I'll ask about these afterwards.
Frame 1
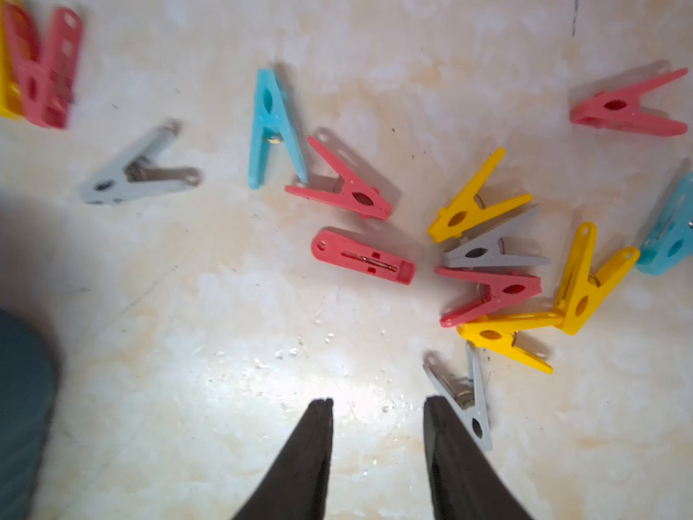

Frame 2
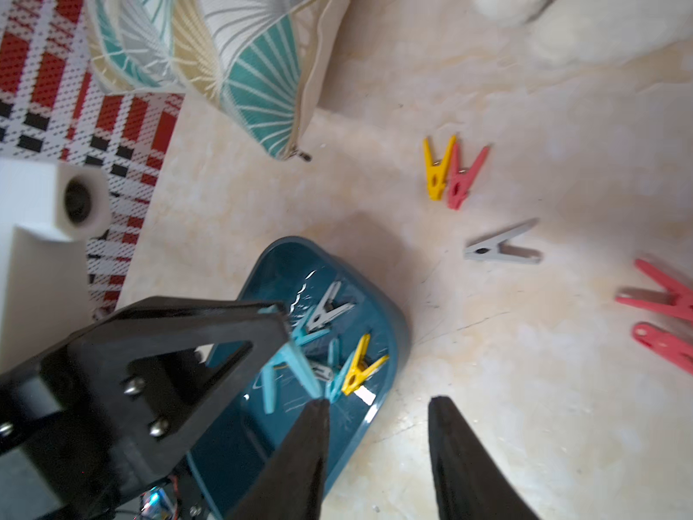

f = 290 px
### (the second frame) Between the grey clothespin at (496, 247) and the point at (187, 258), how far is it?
16.6 inches

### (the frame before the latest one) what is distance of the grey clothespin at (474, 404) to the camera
6.3 inches

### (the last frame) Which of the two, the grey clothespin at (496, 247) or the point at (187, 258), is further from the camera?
the point at (187, 258)

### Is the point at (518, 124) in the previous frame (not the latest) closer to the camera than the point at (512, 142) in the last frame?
yes

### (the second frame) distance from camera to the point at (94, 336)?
5.0 inches

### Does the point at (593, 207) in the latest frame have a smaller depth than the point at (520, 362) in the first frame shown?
no

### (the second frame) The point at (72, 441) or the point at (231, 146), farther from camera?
the point at (231, 146)

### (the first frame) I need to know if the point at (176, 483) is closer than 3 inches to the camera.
no

